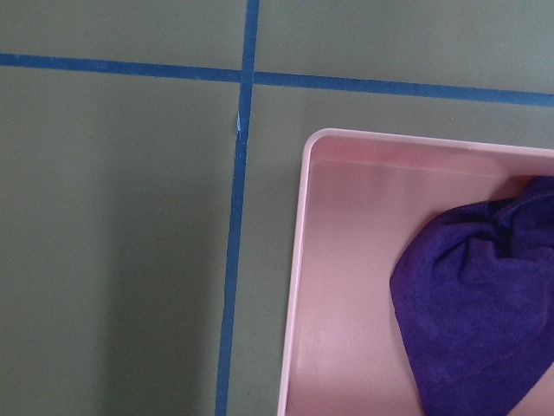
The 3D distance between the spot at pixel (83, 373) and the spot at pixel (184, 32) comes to 30.3 cm.
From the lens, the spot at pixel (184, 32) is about 32.8 cm away.
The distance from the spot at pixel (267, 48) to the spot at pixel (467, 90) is 16.7 cm.
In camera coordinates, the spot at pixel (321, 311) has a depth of 33.9 cm.
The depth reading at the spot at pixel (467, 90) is 32.8 cm.
